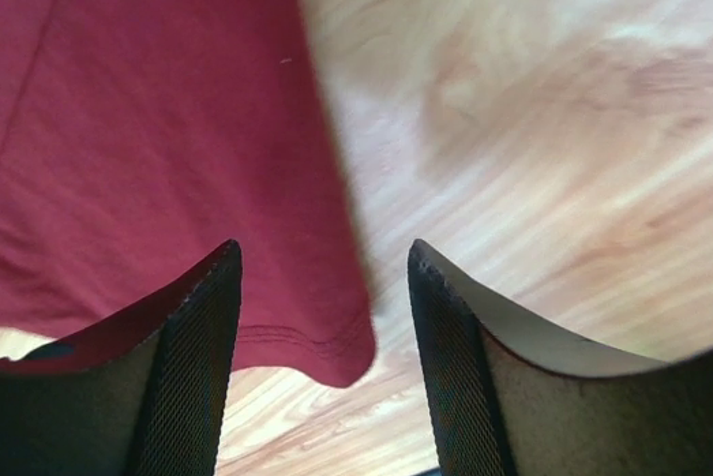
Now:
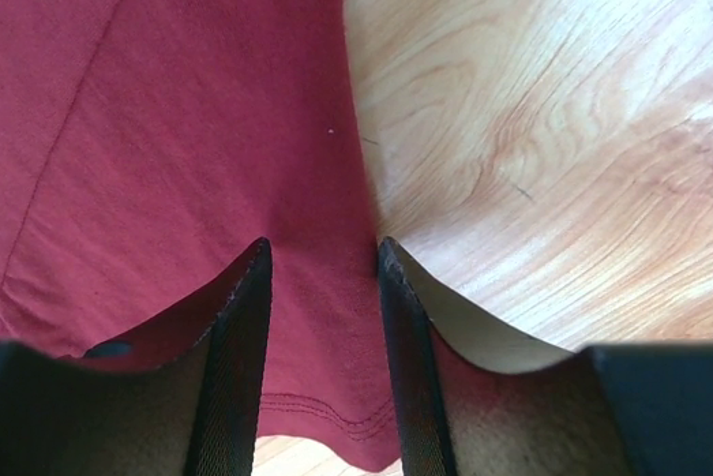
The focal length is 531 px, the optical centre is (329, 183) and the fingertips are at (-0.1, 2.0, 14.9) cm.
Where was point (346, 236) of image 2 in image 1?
[305, 163]
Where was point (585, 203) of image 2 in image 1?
[521, 123]
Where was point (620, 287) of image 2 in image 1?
[556, 201]
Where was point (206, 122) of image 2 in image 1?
[168, 59]
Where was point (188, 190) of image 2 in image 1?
[155, 129]
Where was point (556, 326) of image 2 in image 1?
[502, 243]
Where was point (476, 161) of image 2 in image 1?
[423, 87]
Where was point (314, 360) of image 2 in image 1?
[282, 289]
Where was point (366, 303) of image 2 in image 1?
[325, 225]
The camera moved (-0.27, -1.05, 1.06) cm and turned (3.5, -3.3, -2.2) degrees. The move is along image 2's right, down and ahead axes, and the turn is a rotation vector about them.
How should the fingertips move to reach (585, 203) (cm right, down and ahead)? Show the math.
In image 1: (521, 123)
Lens distortion: small
Corrected for the turn = (521, 123) rotated by (-3.5, 3.3, 2.2) degrees = (557, 163)
Parallax in y = 163 - 203 = -40 px
Pixels from centre = 163 - 183 = -20 px
Depth = (focal length × move down - pixels from centre × move ahead) / parallax = (531 × (-1.05) - (-20) × 1.06) / (-40) = (-557.55 - (-21.2)) / (-40) = -536.35 / (-40) = 13.4 cm
Right of the camera = (x - centre x) × depth / focal length = (585 - 329) × 13.4 / 531 = 6.5 cm
Down from the camera = (y - centre y) × depth / focal length = (203 - 183) × 13.4 / 531 = 0.5 cm
From the fingertips = (right, down, depth) - fingertips = (6.5, 0.5, 13.4) - (-0.1, 2.0, 14.9) = (6.6, -1.5, -1.5) cm
Between the fingers? no
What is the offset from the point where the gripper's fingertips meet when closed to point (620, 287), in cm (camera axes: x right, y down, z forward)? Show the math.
In image 1: (556, 201)
Lens distortion: small
Corrected for the turn = (556, 201) rotated by (-3.5, 3.3, 2.2) degrees = (593, 244)
Parallax in y = 244 - 287 = -43 px
Pixels from centre = 244 - 183 = 61 px
Depth = (focal length × move down - pixels from centre × move ahead) / parallax = (531 × (-1.05) - 61 × 1.06) / (-43) = (-557.55 - 64.66) / (-43) = -622.21 / (-43) = 14.5 cm
Right of the camera ≈ 8.1 cm
Down from the camera ≈ 2.9 cm
From the fingertips = (right, down, depth) - fingertips = (8.1, 2.9, 14.5) - (-0.1, 2.0, 14.9) = (8.2, 0.9, -0.4) cm
Between the fingers? no
